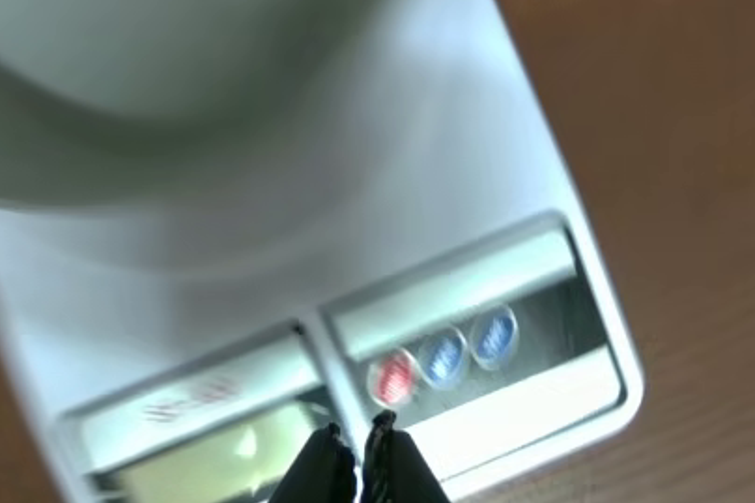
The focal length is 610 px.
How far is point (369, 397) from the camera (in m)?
0.161
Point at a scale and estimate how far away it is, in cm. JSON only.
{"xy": [369, 279], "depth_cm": 15.8}
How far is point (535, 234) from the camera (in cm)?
16.0
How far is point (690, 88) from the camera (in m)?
0.184
